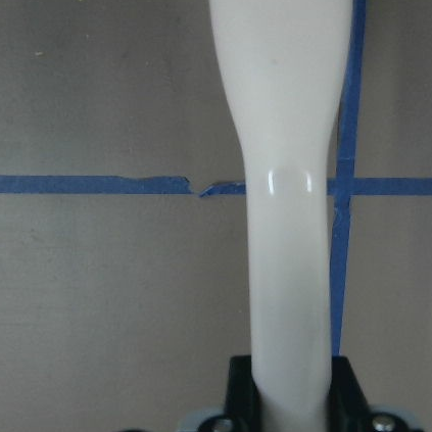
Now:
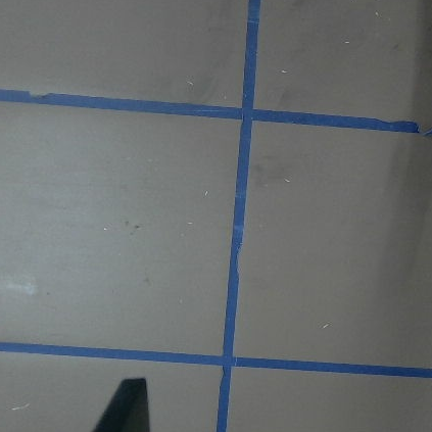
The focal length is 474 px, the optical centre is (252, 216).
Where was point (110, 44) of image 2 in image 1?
out of view
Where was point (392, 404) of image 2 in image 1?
out of view
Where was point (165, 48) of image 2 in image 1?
out of view
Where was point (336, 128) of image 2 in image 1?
[52, 195]
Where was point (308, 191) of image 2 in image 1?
[31, 292]
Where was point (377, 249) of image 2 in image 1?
[157, 366]
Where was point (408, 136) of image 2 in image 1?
[171, 199]
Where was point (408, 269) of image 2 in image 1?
[209, 388]
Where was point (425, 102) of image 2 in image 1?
[190, 144]
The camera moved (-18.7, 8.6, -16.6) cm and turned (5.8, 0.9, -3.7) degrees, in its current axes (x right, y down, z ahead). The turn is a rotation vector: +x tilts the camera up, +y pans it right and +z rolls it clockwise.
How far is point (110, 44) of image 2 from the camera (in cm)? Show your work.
In image 1: out of view, so can't triangulate
Estimated depth ≈ 40.3 cm
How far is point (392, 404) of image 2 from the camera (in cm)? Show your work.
In image 1: out of view, so can't triangulate
Estimated depth ≈ 48.2 cm
